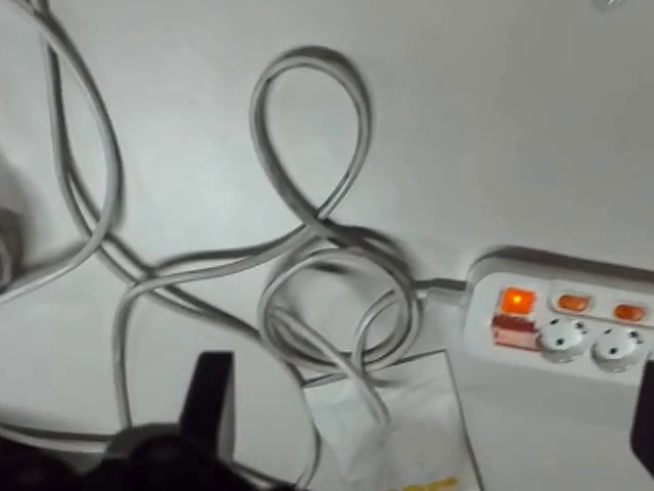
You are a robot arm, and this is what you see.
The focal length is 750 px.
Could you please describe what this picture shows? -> A white power strip with orange switches sits on a pale surface beside a long, looping cable and a clear plastic bag or sheet, with dark gripper parts at the edges.
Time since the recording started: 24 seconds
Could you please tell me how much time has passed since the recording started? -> 24 seconds have passed since the recording started.
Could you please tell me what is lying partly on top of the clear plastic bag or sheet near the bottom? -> Part of the grey cable
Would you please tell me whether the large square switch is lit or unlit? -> The large square switch is lit, glowing orange.
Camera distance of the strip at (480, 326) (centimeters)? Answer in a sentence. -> The strip at (480, 326) has a depth from the camera of 58.1 centimetres.
